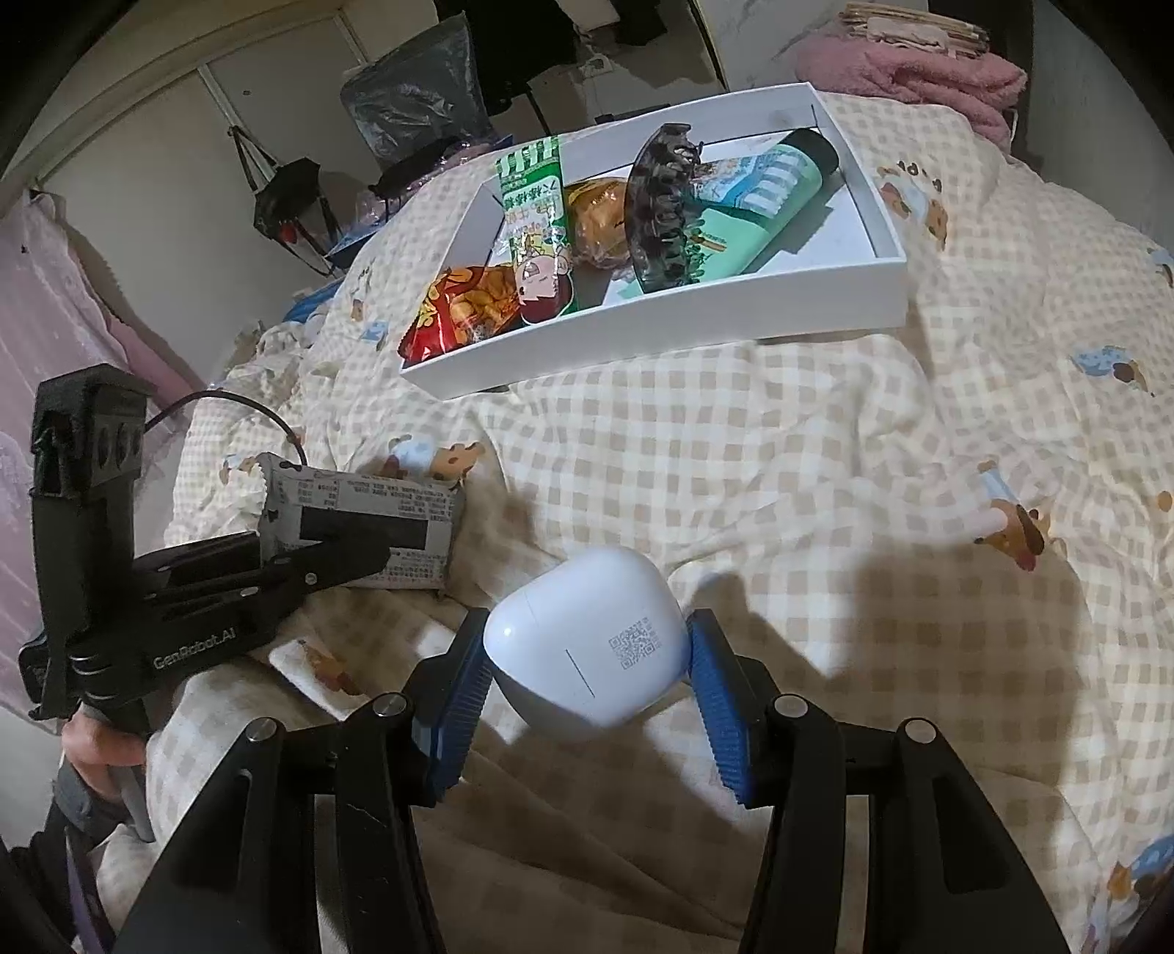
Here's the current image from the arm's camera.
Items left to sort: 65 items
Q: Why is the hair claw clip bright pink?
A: It isn't pink; it's dark, nearly black.
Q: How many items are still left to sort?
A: 65 items
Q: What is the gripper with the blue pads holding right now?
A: It is holding a smooth, rounded white case with a QR code on it.
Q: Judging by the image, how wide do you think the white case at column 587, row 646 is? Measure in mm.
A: 47 mm.
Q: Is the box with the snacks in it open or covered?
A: It is open at the top, with its contents in plain view.
